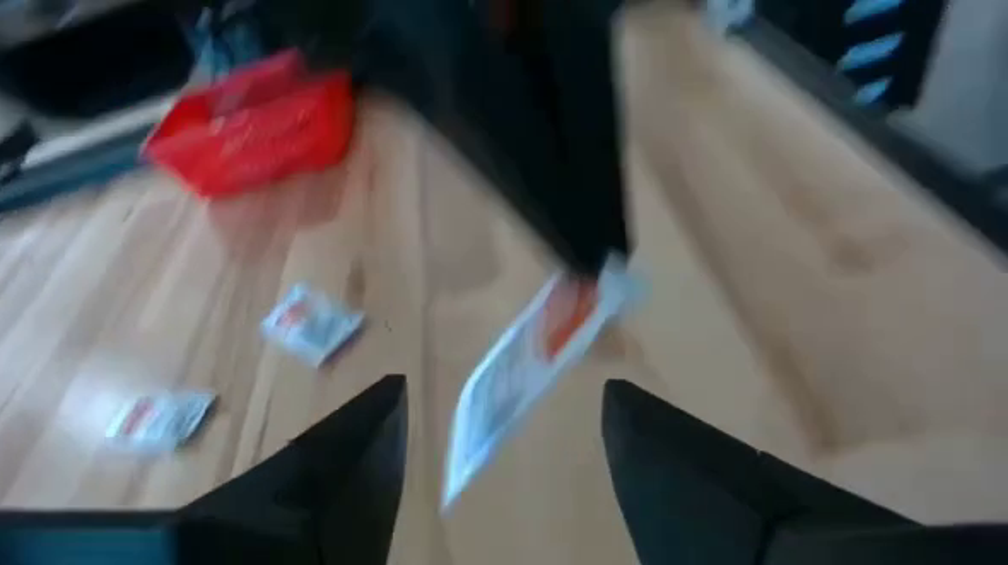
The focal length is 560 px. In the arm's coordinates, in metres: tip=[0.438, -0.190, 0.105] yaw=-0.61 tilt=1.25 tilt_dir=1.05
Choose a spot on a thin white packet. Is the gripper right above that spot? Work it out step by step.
Thin white packet: at (156, 424)
Going straight down, the gripper lands at: (516, 409)
Gap right in the image ~ -0.200 m
Gap up in the image ~ 0.109 m, after correcting for the viewing angle (in raw pixels, the point is below the landing spot)
Image right, in the arm's axes = (cos(yaw), sin(yaw)) = (cos(-0.61), sin(-0.61)) = (0.820, -0.573)
Image up, in the arm's axes = (-sin(yaw), cos(yaw)) = (0.573, 0.820)
Move = gap right * image right + gap up * image up = -0.200 * (0.820, -0.573) + 0.109 * (0.573, 0.820) = (-0.102, 0.204) m
New position = tip + move = (0.438, -0.190) + (-0.102, 0.204) = (0.336, 0.014) m
Length of the move = sqrt((-0.102)**2 + 0.204**2) = 0.228 m
Lined up (within 0.02 m)? 0.228 >= 0.02, so no
